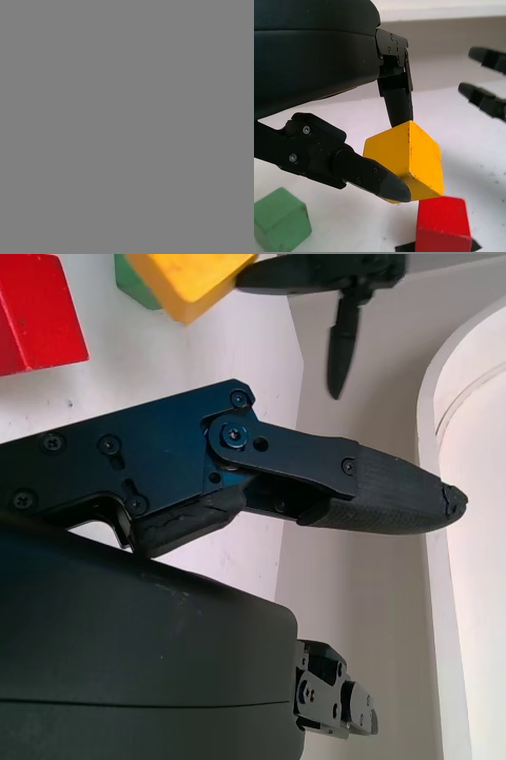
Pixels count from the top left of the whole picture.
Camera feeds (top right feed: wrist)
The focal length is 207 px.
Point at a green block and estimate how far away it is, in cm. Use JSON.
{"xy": [279, 219], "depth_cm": 19.2}
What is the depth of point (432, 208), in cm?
19.5
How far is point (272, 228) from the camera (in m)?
0.188
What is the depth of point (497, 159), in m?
0.317
